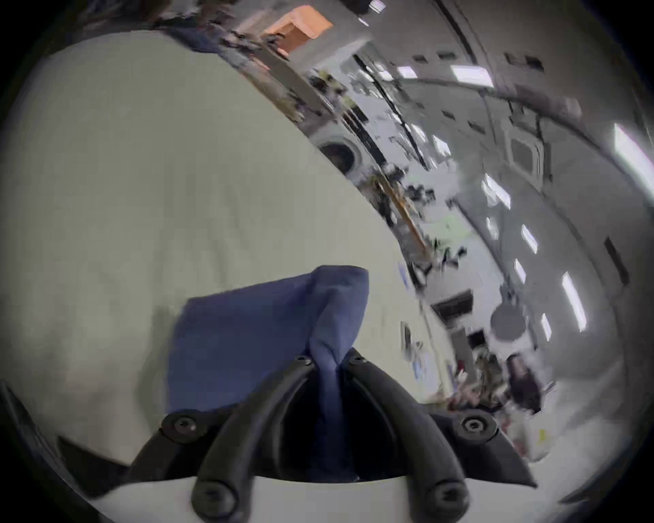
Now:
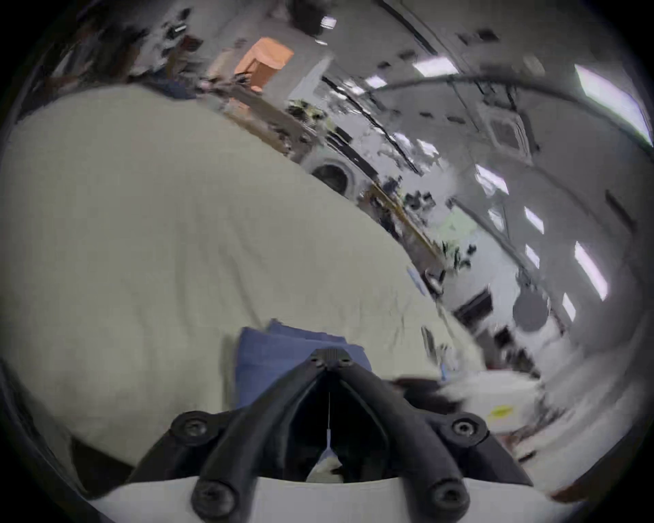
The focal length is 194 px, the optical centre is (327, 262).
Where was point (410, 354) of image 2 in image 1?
[385, 349]
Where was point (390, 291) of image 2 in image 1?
[376, 282]
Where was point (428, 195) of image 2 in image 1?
[431, 191]
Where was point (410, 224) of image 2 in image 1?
[406, 215]
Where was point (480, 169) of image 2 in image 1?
[488, 179]
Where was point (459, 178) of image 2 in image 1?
[465, 182]
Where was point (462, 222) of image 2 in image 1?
[458, 224]
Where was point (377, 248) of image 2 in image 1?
[371, 236]
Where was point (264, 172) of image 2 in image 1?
[269, 139]
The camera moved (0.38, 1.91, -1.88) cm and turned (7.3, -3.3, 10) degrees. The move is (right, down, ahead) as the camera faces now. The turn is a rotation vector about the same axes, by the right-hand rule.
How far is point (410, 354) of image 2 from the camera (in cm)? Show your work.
Same point in image 1: (385, 349)
Lens distortion: too large to triangulate
Estimated depth ≈ 49.6 cm
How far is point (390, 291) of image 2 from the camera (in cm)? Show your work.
Same point in image 1: (376, 282)
Lens distortion: small
Corrected for the turn = (376, 282) rotated by (-7.3, 3.3, -10) degrees = (394, 298)
Disparity in y = 298 - 291 = 7 px, too small to triangulate
Estimated depth ≈ 68.6 cm
